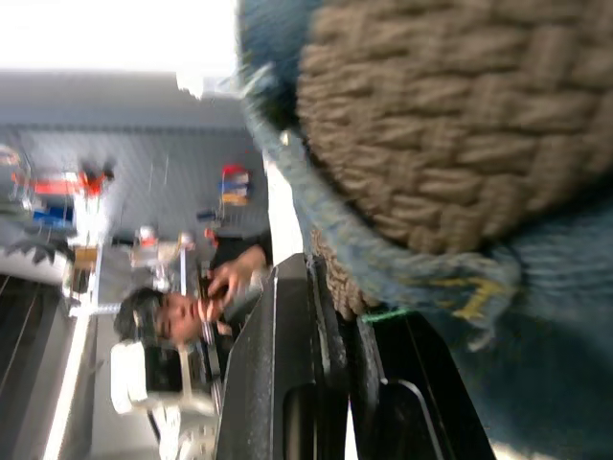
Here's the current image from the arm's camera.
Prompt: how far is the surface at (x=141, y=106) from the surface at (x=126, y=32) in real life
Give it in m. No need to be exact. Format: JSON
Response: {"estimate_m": 0.17}

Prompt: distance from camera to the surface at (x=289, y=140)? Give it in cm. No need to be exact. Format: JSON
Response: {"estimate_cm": 7}

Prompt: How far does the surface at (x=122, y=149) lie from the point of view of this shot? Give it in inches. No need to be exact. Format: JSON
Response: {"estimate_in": 40}

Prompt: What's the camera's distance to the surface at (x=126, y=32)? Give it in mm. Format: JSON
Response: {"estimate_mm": 757}

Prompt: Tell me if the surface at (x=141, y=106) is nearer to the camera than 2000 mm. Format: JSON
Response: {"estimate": true}

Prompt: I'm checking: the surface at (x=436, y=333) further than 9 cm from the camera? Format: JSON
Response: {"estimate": false}

